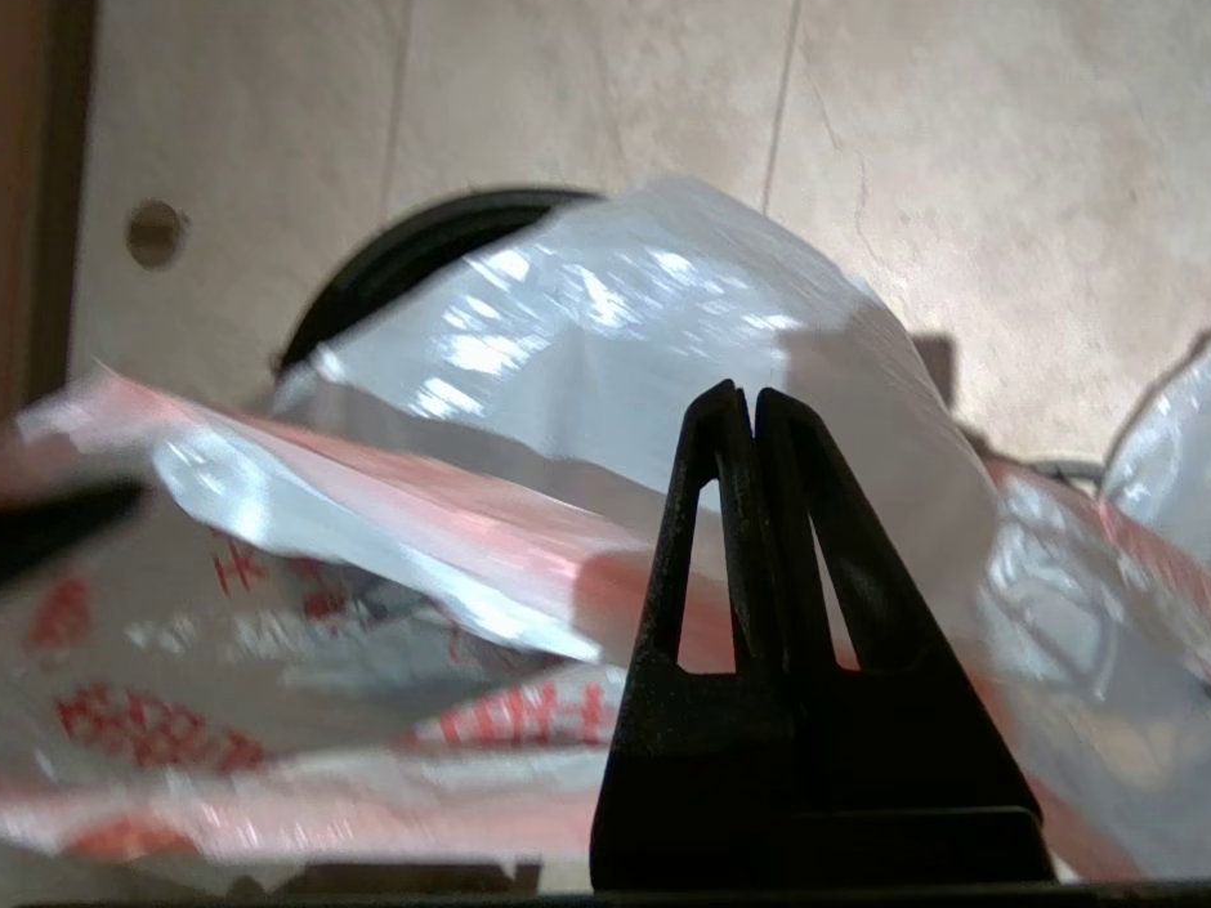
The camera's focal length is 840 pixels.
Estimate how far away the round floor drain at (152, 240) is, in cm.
74.0
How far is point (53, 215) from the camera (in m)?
0.716
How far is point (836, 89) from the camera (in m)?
0.569
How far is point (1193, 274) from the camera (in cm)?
52.5
